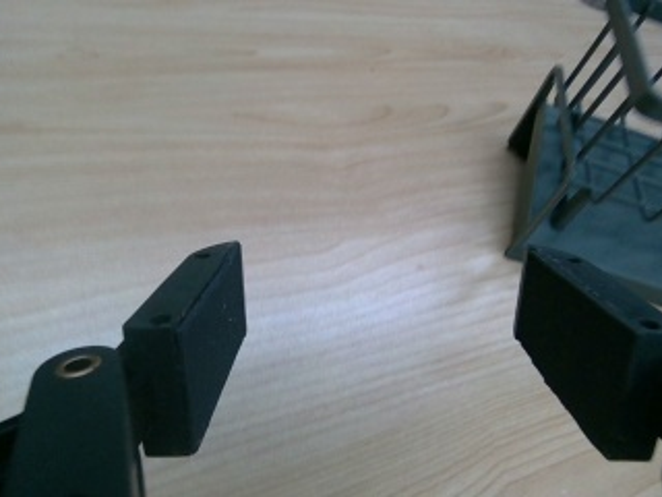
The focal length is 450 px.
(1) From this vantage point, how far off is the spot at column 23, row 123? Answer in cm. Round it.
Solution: Its depth is about 22 centimeters.
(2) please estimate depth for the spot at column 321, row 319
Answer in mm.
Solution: It's 200 millimeters away.
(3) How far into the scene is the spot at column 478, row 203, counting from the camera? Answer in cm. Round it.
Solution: Approximately 26 centimeters.
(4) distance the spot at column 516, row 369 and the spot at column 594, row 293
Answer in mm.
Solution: Best guess: 147 millimeters.
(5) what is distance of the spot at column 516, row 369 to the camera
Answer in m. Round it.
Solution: The spot at column 516, row 369 sits about 0.21 meters away.
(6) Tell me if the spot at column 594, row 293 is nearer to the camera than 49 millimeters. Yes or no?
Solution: No
